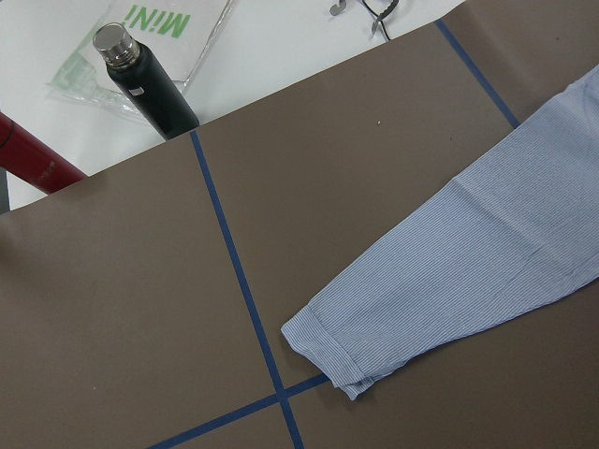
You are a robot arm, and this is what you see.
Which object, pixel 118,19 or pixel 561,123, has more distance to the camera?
I'd go with pixel 118,19.

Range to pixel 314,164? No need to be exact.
Pixel 314,164 sits about 59cm away.

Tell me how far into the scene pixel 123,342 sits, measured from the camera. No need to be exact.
It's 55cm away.

